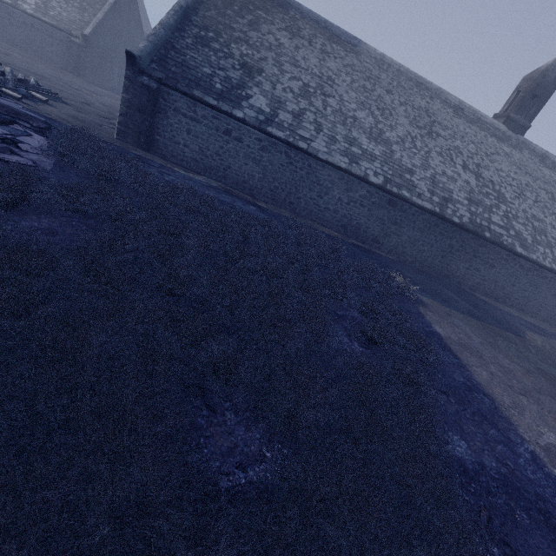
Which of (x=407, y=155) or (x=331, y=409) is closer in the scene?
(x=331, y=409)

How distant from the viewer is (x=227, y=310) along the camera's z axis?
15.8 feet

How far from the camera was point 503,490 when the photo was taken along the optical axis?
13.5 feet

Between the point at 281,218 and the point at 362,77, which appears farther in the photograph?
the point at 362,77

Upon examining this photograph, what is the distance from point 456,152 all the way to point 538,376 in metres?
12.4

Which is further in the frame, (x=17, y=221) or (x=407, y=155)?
(x=407, y=155)

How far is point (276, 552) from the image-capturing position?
221 centimetres

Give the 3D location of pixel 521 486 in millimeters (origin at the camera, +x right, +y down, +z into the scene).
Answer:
(3811, 3268, 4348)

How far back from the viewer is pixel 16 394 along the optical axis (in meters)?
2.38

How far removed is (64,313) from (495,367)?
10078 millimetres

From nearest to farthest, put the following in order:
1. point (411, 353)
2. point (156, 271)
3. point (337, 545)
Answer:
point (337, 545)
point (156, 271)
point (411, 353)

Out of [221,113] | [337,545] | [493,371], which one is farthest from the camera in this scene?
[221,113]

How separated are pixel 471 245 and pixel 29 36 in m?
36.9

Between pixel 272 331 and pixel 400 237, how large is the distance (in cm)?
1222

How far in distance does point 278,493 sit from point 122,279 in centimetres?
325

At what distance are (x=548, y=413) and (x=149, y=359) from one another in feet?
30.4

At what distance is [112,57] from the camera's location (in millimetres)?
27297

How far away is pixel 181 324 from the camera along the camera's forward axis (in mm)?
3848

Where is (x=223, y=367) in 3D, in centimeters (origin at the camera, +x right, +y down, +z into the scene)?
(-72, 118, 367)

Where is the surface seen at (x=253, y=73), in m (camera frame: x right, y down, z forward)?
(-1.13, -9.33, 12.68)

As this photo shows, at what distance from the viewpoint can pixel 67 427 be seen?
7.03ft

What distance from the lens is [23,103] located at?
10750 millimetres

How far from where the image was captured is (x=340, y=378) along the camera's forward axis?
15.6 feet
